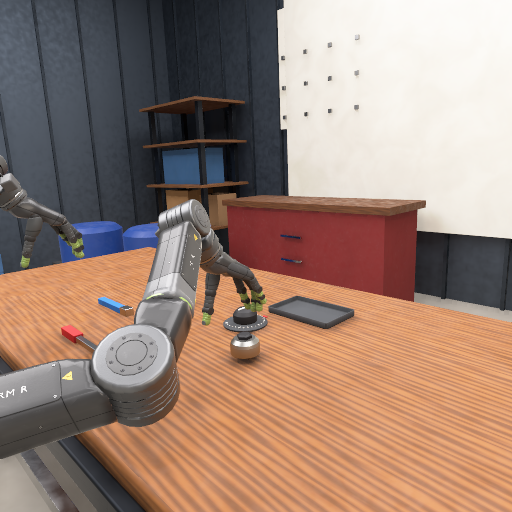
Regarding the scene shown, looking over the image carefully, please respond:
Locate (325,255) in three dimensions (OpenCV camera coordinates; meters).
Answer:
(0.591, -0.004, 3.586)

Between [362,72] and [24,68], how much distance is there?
376.1cm

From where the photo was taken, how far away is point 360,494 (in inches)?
22.50

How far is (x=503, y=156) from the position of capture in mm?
3164

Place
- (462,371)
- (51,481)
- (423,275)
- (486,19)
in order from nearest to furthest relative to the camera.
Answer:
(462,371) < (51,481) < (486,19) < (423,275)

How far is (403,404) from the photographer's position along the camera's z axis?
775 millimetres

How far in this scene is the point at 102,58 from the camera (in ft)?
17.714

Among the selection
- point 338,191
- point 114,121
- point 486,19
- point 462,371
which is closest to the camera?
point 462,371

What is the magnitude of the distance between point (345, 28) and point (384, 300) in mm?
3417

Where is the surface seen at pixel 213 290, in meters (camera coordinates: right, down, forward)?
(-0.083, 0.067, 0.820)

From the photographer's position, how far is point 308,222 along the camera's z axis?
11.987 ft

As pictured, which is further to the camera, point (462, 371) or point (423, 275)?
point (423, 275)

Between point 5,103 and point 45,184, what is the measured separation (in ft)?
3.151

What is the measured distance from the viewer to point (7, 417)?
438 mm

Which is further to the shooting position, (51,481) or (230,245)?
(230,245)

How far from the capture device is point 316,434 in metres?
0.701

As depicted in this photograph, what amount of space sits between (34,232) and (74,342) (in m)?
0.357

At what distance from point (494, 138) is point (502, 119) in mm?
140

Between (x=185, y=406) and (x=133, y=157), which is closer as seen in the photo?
(x=185, y=406)

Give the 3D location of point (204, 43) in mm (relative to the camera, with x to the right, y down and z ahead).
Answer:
(-660, -2725, 5406)

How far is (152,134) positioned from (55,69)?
1.311 metres

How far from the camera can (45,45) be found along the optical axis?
16.149 feet

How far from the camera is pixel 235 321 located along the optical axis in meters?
1.170
